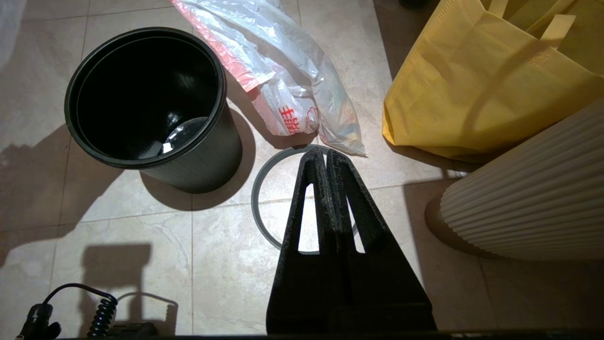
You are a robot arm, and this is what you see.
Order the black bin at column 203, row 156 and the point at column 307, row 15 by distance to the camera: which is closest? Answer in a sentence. Measured from the camera, the closer of the black bin at column 203, row 156 and the point at column 307, row 15 is the black bin at column 203, row 156.
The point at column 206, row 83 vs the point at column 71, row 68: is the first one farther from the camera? Nope
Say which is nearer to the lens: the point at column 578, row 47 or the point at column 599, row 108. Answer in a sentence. In this photo, of the point at column 578, row 47 and the point at column 599, row 108, the one closer to the camera is the point at column 599, row 108.
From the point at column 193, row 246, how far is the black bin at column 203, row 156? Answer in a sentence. The 3D distance between the point at column 193, row 246 and the black bin at column 203, row 156 comes to 25.1 cm.
